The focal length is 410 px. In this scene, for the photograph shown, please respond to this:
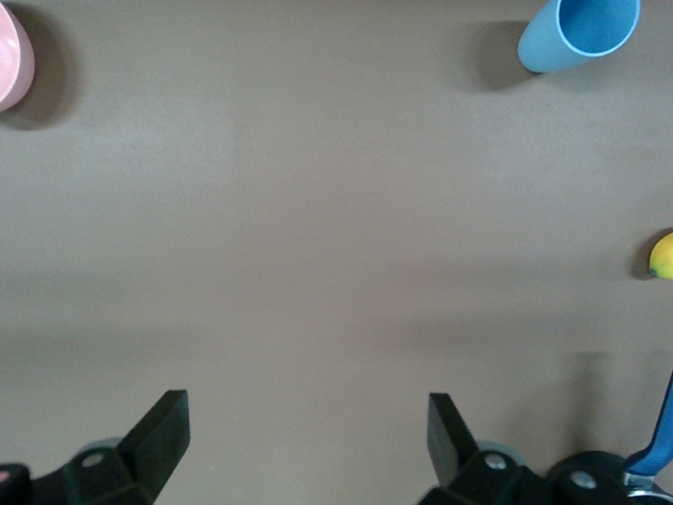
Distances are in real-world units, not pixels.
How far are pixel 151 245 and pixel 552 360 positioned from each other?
542mm

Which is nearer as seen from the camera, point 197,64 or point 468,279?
point 197,64

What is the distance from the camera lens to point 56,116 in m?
0.469

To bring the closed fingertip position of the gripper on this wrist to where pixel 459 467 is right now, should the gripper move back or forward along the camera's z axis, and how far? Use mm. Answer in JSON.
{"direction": "back", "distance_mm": 52}

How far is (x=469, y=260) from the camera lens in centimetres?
51.6

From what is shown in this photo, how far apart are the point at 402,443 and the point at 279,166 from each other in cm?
40.5

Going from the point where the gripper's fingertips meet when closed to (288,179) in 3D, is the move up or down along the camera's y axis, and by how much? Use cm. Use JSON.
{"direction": "up", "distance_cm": 15.0}

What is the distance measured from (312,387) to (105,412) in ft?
0.912

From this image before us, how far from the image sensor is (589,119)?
491 millimetres

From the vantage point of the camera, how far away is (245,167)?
48.7cm

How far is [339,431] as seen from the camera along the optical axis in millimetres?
553

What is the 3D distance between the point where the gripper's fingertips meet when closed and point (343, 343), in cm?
37.1

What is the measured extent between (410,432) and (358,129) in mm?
407

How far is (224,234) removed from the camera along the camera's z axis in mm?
500

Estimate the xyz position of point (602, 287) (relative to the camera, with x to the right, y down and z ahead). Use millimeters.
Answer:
(344, 44, 529)

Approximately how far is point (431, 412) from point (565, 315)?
1.561 feet

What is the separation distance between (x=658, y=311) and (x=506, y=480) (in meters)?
0.587

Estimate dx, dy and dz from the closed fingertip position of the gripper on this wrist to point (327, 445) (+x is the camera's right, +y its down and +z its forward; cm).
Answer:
(-0.5, 20.3, 39.2)

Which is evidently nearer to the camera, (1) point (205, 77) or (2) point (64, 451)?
(1) point (205, 77)

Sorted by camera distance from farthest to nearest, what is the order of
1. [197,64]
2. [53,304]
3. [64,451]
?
[64,451] → [53,304] → [197,64]

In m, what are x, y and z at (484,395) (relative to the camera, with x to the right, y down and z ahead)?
(0.197, 0.191, 0.550)

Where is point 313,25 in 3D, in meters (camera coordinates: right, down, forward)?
(-0.029, -0.261, 0.462)

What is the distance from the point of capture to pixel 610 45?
1.302 feet

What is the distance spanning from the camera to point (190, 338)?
1.713ft

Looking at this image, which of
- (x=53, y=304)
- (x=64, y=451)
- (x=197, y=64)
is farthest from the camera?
(x=64, y=451)

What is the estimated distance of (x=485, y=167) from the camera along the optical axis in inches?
19.55
